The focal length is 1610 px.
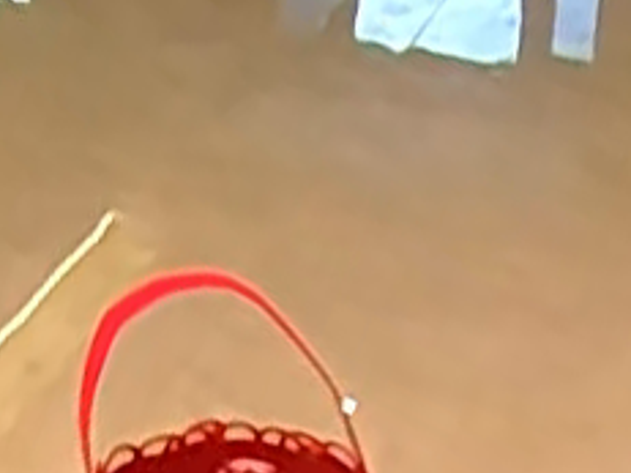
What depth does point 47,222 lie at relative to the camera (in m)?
1.588

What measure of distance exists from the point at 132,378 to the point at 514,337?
0.397 metres

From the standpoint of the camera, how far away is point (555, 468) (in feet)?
4.262

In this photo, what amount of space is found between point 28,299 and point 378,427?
405 millimetres

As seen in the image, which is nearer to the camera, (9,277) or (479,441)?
(479,441)

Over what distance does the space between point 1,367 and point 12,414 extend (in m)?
0.089

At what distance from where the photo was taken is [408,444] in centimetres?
123.3

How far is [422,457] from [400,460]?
20 mm

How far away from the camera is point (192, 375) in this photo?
133.2cm

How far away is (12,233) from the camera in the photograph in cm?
153.9

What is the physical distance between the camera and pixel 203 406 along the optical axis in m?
1.342

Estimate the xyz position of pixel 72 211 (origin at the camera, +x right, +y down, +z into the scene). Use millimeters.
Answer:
(-240, -24, 1612)

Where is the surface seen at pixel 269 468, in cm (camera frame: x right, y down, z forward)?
(-2.0, 10.2, 71.2)

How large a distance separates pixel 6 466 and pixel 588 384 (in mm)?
477

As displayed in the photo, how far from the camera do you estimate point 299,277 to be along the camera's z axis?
1.626 meters

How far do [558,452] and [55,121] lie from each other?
66.9 cm

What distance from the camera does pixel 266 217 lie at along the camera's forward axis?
1625mm

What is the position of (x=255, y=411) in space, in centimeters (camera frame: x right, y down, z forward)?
(-4.9, 14.4, 133.2)

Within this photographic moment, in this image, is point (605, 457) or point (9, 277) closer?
point (605, 457)

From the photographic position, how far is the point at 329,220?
1.613 metres
